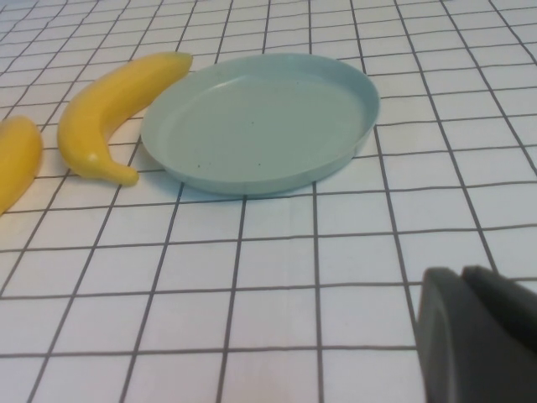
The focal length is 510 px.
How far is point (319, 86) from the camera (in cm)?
44.1
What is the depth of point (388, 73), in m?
0.452
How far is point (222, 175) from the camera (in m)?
0.367
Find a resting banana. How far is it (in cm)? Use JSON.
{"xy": [120, 94], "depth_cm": 42.6}
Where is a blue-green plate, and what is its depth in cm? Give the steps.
Position in the image: (265, 123)
Opposite edges: (141, 136), (378, 112)
Span in pixels = √((378 - 141)² + (136 - 112)²) = 238 px
Actual span ≈ 18.1 cm
Distance from the camera = focal length × actual span / span in pixels = 510 × 18.1 / 238 = 38.8 cm
